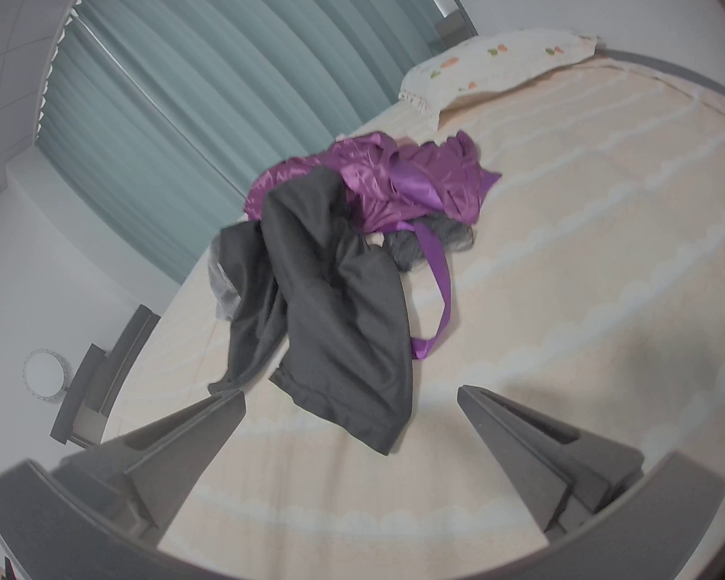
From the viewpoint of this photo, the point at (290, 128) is 118.2 cm away.
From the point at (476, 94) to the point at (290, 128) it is 121.9 cm.
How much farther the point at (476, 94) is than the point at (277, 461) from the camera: 18.5 cm.
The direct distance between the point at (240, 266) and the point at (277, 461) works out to 22.5 cm.
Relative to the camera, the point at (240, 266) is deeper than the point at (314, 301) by 6.8 cm.
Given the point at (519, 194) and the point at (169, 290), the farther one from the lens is the point at (169, 290).
